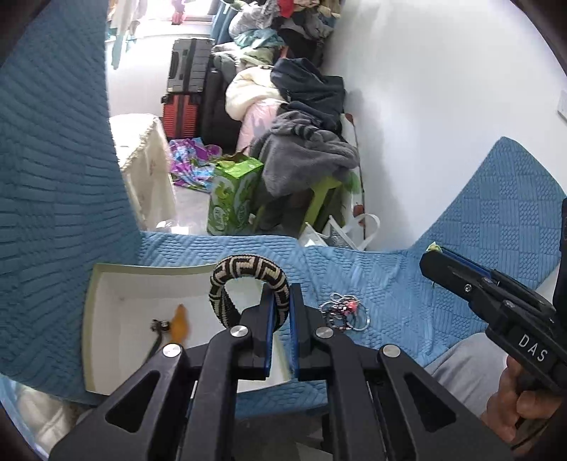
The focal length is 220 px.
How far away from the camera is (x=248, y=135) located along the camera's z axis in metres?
0.999

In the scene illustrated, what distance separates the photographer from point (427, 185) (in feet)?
1.958

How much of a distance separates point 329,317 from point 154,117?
0.734 meters

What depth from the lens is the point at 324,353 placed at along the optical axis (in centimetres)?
7.0

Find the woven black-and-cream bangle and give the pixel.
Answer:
(245, 283)

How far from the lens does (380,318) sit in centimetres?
41.3

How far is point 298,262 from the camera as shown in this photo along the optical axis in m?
0.448

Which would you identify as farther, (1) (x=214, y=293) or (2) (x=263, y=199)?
(2) (x=263, y=199)

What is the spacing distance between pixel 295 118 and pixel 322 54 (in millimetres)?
810

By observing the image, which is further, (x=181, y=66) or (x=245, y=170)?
(x=181, y=66)

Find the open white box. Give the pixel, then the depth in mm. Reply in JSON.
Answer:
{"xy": [106, 319], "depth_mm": 219}

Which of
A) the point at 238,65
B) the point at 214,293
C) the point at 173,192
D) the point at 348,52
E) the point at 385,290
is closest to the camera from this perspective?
the point at 214,293

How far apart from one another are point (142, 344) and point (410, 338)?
0.533 meters

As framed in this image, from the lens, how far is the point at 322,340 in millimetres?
72

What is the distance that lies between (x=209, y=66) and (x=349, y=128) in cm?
94.0

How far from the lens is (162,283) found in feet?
0.919

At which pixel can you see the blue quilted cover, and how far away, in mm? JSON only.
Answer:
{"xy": [407, 283], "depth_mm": 516}

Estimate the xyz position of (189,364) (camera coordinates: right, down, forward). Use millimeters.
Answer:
(-33, 47, 64)

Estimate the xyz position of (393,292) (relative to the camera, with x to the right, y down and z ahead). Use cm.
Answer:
(28.2, 14.5, 48.0)

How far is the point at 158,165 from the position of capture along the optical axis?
601 mm
